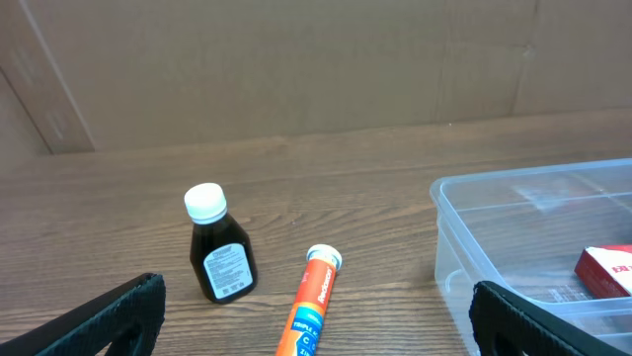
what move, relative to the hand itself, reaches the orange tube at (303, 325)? 1.0 centimetres to the left; 13.0 centimetres down; 9.5 centimetres forward
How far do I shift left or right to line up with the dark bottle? 7.9 centimetres to the left
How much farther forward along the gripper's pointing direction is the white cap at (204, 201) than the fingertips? about 14.7 centimetres
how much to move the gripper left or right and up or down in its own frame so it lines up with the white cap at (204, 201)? 8.8 centimetres to the left; 5.4 centimetres down
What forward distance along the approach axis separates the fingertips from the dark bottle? about 14.1 centimetres
